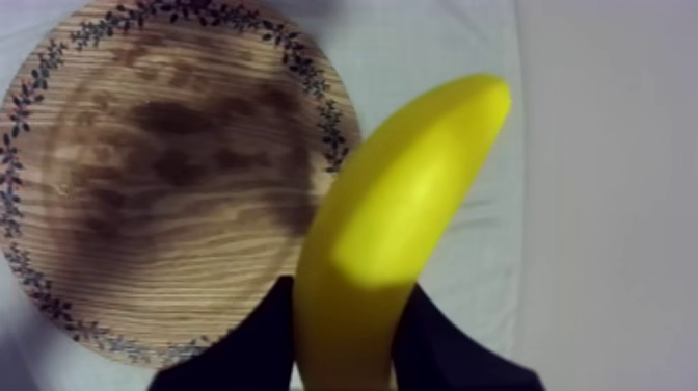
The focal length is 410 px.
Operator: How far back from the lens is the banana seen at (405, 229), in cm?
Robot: 9.0 centimeters
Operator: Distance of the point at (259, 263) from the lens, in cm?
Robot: 31.6 centimeters
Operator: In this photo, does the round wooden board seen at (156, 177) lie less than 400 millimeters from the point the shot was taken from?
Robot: yes
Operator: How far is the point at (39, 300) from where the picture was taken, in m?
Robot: 0.234 meters
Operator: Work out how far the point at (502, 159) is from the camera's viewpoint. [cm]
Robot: 41.4 centimeters
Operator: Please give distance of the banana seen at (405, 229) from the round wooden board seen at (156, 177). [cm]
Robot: 24.4 centimeters
